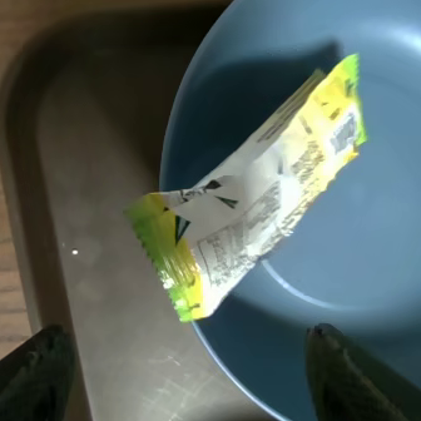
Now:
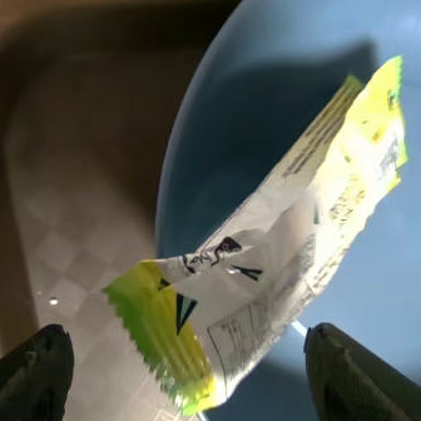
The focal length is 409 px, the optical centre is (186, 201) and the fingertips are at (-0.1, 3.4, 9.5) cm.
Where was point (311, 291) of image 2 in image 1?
[280, 232]
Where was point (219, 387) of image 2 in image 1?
[207, 297]
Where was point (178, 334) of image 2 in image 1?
[176, 245]
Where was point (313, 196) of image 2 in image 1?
[278, 152]
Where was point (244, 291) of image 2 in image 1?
[224, 215]
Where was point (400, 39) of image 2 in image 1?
[360, 40]
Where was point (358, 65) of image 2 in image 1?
[325, 62]
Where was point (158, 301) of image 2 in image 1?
[162, 220]
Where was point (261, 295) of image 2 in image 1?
[237, 220]
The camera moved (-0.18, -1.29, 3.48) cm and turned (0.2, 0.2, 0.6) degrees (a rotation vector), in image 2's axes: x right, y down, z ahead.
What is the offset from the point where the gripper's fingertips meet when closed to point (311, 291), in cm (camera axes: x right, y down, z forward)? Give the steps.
Same point in image 1: (280, 232)
Lens distortion: small
With the camera's turn undone = (280, 232) rotated by (-0.2, -0.2, -0.6) degrees = (279, 232)
Parallax in y = 232 - 291 = -59 px
Pixels from centre = 232 - 201 = 31 px
Depth = (focal length * move down - pixels from centre * move ahead) / parallax = (409 * (-1.29) - 31 * 3.48) / (-59) = (-527.61 - 107.88) / (-59) = -635.49 / (-59) = 10.8 cm
Right of the camera = (x - centre x) * depth / focal length = (311 - 186) * 10.8 / 409 = 3.3 cm
Down from the camera = (y - centre y) * depth / focal length = (291 - 201) * 10.8 / 409 = 2.4 cm
From the fingertips = (right, down, depth) - fingertips = (3.3, 2.4, 10.8) - (-0.1, 3.4, 9.5) = (3.4, -1.0, 1.3) cm
Between the fingers? no
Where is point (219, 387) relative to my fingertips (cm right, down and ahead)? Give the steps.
Same point in image 1: (207, 297)
Lens distortion: small
With the camera's turn undone = (207, 297) rotated by (-0.2, -0.2, -0.6) degrees = (207, 298)
Parallax in y = 298 - 387 = -89 px
Pixels from centre = 298 - 201 = 97 px
Depth = (focal length * move down - pixels from centre * move ahead) / parallax = (409 * (-1.29) - 97 * 3.48) / (-89) = (-527.61 - 337.56) / (-89) = -865.17 / (-89) = 9.7 cm
Right of the camera = (x - centre x) * depth / focal length = (219 - 186) * 9.7 / 409 = 0.8 cm
Down from the camera = (y - centre y) * depth / focal length = (387 - 201) * 9.7 / 409 = 4.4 cm
From the fingertips = (right, down, depth) - fingertips = (0.8, 4.4, 9.7) - (-0.1, 3.4, 9.5) = (0.9, 1.0, 0.2) cm
Between the fingers? maybe
